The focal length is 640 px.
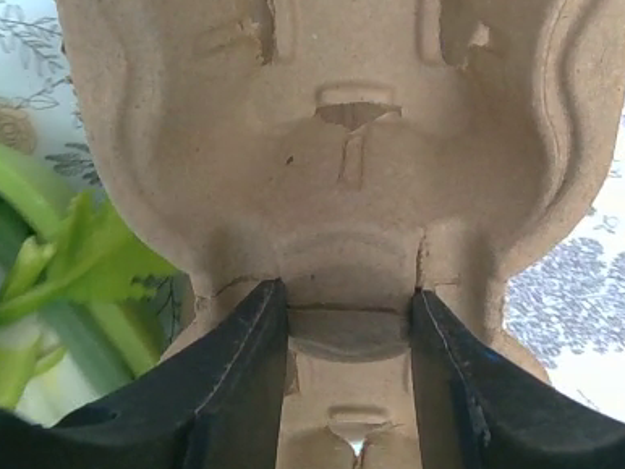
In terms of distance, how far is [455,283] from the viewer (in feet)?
0.46

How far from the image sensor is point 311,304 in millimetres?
143

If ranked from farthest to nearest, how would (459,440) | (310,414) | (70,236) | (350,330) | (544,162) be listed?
(70,236) > (310,414) > (350,330) > (544,162) > (459,440)

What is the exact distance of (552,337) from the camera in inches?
12.67

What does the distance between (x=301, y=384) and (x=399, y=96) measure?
0.247 ft

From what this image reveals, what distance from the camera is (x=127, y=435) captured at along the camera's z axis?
0.06 metres

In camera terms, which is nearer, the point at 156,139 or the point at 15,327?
the point at 156,139

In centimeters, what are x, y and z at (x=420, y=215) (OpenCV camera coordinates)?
(2.4, -0.4, 13.8)

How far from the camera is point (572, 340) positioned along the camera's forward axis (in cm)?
32.3

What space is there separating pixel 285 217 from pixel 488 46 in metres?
0.06

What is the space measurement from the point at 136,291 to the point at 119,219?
0.99 inches

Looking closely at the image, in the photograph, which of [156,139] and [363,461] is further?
[363,461]

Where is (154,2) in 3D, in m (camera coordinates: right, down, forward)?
(-0.030, -0.045, 0.123)

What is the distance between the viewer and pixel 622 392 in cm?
33.5

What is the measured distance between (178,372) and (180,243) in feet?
0.17

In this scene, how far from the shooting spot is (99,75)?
0.403 ft

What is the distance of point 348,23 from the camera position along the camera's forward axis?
0.15 m

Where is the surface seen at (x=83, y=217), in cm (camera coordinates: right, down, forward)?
(-7.4, -0.6, 21.0)

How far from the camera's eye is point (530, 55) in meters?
0.12

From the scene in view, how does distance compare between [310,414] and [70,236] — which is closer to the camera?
[310,414]

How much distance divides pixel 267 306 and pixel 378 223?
0.03 m

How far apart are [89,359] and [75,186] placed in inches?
3.92

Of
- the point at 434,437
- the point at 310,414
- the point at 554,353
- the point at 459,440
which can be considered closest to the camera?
the point at 459,440
